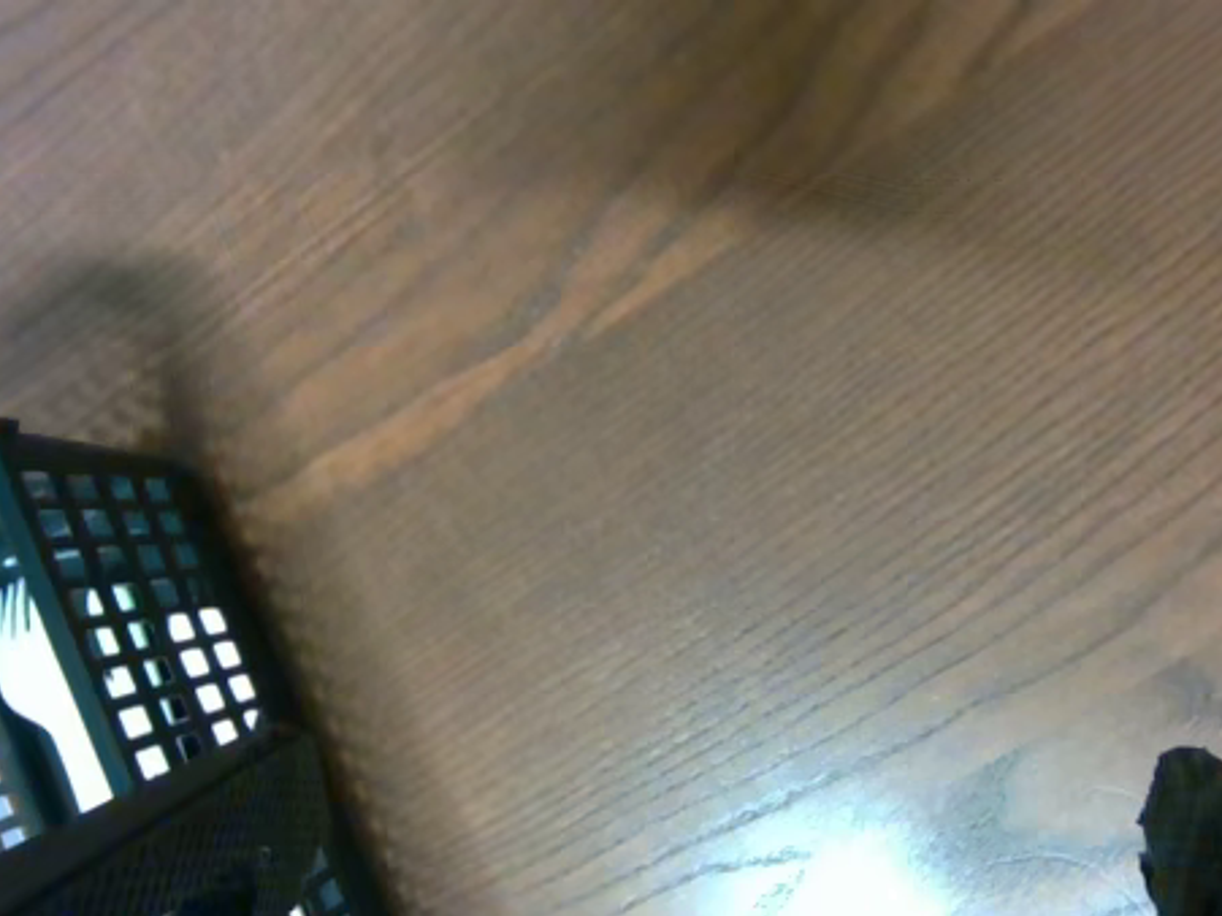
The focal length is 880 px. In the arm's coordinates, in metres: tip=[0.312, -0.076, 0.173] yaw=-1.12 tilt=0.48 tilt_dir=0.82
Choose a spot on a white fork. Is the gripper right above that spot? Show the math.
White fork: at (25, 665)
Going straight down, the gripper lands at: (834, 605)
Error right in the image ≈ -0.293 m
Error up in the image ≈ -0.031 m
Image right, in the arm's axes = (cos(yaw), sin(yaw)) = (cos(-1.12), sin(-1.12)) = (0.436, -0.900)
Image up, in the arm's axes = (-sin(yaw), cos(yaw)) = (0.900, 0.436)
Move = error right · image right + error up · image up = -0.293 · (0.436, -0.900) + (-0.031) · (0.900, 0.436) = (-0.156, 0.250) m
New position = tip + move = (0.312, -0.076) + (-0.156, 0.250) = (0.156, 0.174) m
Distance to move = √((-0.156)² + 0.250²) = 0.295 m
Lined up (within 0.02 m)? 0.295 ≥ 0.02, so no
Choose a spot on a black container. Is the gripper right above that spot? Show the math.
Black container: at (4, 505)
Going straight down, the gripper lands at: (834, 605)
Error right in the image ≈ -0.216 m
Error up in the image ≈ 0.029 m
Image right, in the arm's axes = (cos(yaw), sin(yaw)) = (cos(-1.12), sin(-1.12)) = (0.436, -0.900)
Image up, in the arm's axes = (-sin(yaw), cos(yaw)) = (0.900, 0.436)
Move = error right · image right + error up · image up = -0.216 · (0.436, -0.900) + 0.029 · (0.900, 0.436) = (-0.068, 0.207) m
New position = tip + move = (0.312, -0.076) + (-0.068, 0.207) = (0.244, 0.131) m
Distance to move = √((-0.068)² + 0.207²) = 0.218 m
Lined up (within 0.02 m)? 0.218 ≥ 0.02, so no
